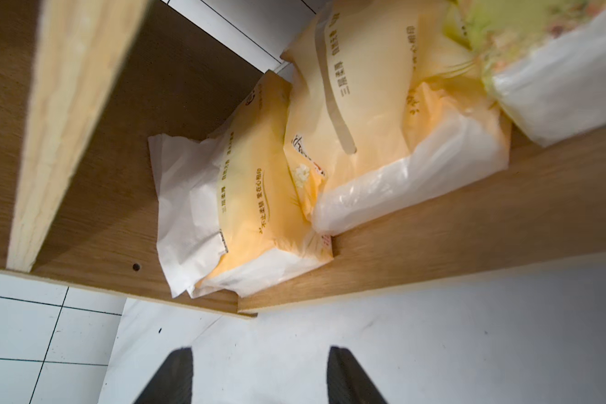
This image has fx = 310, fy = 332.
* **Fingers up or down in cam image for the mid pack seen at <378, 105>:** up
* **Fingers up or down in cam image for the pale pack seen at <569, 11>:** up
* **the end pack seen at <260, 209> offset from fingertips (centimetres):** left 0.2 / up 0.4 / forward 8.3
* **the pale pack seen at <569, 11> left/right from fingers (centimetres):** right 8.2
